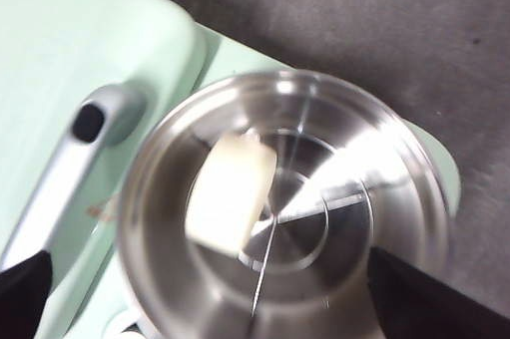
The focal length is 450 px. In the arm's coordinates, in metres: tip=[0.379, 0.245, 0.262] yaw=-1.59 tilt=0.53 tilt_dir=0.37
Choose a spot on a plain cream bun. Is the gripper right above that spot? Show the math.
Plain cream bun: at (226, 191)
Going straight down, the gripper lands at: (264, 233)
Error right in the picture ≈ -0.013 m
Error up in the picture ≈ 0.023 m
Picture right, in the arm's axes = (cos(yaw), sin(yaw)) = (cos(-1.59), sin(-1.59)) = (-0.019, -1.000)
Picture up, in the arm's axes = (-sin(yaw), cos(yaw)) = (1.000, -0.019)
Move = error right × picture right + error up × picture up = -0.013 × (-0.019, -1.000) + 0.023 × (1.000, -0.019) = (0.023, 0.013) m
Target = tip + move = (0.379, 0.245) + (0.023, 0.013) = (0.402, 0.258) m
Length of the move = √(0.023² + 0.013²) = 0.026 m
Lined up (within 0.02 m)? 0.026 ≥ 0.02, so no
